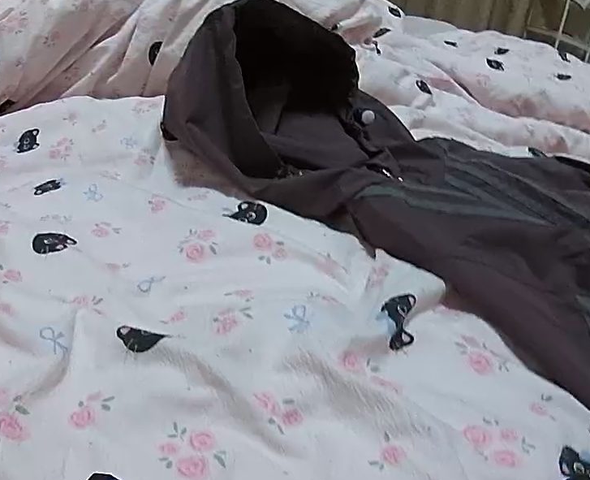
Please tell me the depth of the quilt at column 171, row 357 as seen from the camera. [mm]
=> 202
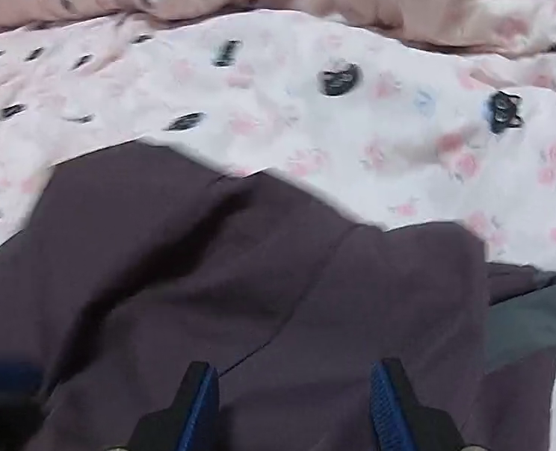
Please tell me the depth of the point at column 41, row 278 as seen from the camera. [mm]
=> 185
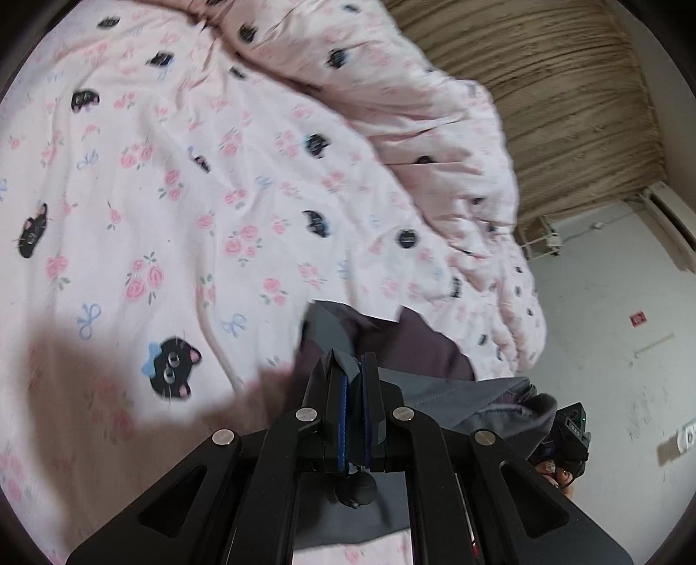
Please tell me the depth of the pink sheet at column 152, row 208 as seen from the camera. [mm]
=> 124
